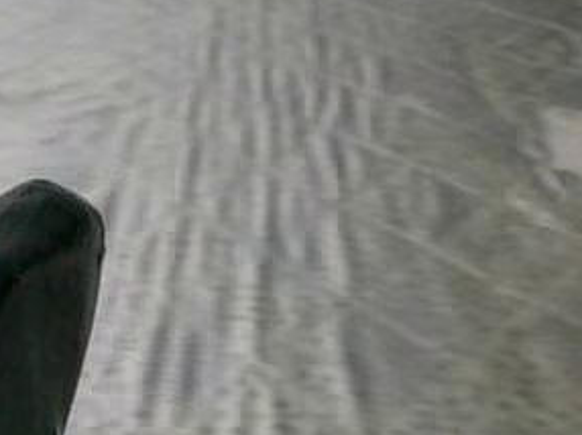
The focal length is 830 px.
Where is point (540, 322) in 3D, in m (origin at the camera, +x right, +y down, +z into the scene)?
(0.192, 0.080, 0.633)

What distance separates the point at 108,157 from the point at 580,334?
0.49 m

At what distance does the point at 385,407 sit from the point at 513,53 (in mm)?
568

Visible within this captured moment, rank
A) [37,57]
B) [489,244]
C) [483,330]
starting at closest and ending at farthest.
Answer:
1. [483,330]
2. [489,244]
3. [37,57]

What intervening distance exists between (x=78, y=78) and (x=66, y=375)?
94.5cm

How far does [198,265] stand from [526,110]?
0.41 meters

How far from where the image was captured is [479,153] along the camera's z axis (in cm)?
82.0

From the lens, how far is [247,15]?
111.7 cm

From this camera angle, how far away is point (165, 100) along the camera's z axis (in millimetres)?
933

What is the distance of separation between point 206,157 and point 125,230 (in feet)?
0.44

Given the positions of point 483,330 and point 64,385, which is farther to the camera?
point 483,330

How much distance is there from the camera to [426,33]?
104.5 cm

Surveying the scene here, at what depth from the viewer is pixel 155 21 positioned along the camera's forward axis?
1.11 metres

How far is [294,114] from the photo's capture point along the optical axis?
89.6 cm

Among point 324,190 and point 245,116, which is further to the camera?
point 245,116

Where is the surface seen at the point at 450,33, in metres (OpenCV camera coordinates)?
(0.204, -0.235, 1.042)

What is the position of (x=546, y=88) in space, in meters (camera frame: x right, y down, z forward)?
(0.288, -0.145, 0.918)

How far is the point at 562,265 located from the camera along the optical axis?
68.4 cm

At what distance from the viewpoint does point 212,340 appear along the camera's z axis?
0.63m

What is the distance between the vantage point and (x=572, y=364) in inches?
23.55

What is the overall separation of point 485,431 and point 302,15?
0.70 metres

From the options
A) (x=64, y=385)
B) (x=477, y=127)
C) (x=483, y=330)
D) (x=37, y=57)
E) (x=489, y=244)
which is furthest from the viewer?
(x=37, y=57)

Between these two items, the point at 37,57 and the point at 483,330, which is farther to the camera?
the point at 37,57
